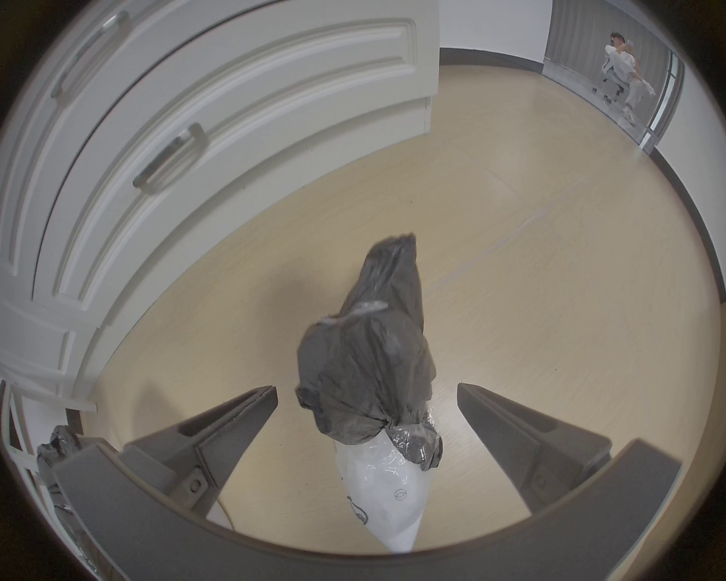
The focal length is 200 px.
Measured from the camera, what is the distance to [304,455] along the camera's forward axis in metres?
0.165

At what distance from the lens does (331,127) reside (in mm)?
222

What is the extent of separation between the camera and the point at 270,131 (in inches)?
7.41

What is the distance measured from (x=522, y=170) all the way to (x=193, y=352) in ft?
2.046

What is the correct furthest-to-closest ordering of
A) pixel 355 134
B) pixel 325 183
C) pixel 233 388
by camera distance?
pixel 325 183, pixel 355 134, pixel 233 388

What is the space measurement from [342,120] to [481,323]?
1.032 ft

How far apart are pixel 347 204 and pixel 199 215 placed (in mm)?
222

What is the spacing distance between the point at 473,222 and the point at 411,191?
0.326 ft

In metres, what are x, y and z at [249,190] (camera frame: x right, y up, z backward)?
(-0.164, 0.147, -0.241)

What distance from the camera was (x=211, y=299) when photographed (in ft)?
0.828

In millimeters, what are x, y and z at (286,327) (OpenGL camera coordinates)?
(-89, -43, -219)

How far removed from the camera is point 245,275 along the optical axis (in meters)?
0.255

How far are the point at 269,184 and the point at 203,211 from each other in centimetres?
10.5

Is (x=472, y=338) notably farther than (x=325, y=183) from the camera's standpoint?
No

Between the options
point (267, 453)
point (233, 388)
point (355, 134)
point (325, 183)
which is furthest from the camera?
point (325, 183)

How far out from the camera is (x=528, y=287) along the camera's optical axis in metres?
0.191

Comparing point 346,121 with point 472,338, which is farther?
point 346,121

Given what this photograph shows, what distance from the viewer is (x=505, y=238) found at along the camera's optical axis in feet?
0.711

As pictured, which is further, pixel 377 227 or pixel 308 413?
pixel 377 227

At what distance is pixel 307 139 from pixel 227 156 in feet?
0.359

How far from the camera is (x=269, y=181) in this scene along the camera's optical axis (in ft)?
0.812

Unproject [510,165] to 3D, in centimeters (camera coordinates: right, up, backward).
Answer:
(26.8, 22.6, -26.2)

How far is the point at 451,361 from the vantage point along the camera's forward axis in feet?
0.590
